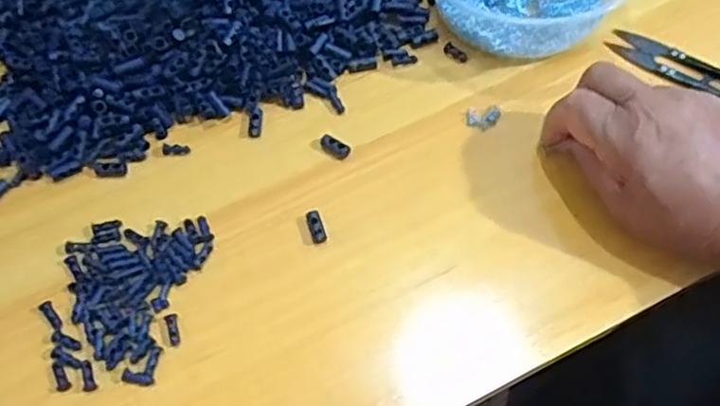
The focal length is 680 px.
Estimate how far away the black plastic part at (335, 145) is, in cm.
41.8
